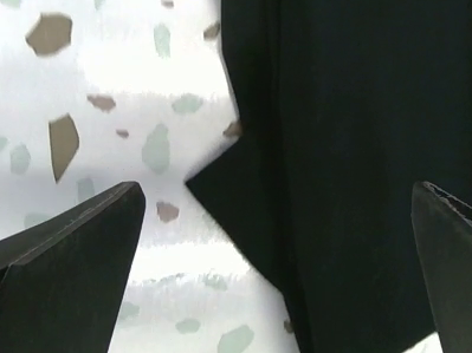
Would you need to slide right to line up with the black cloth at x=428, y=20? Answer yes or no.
yes
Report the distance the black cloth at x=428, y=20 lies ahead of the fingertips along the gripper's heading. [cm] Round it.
12 cm
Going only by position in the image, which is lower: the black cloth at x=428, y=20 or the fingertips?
the fingertips
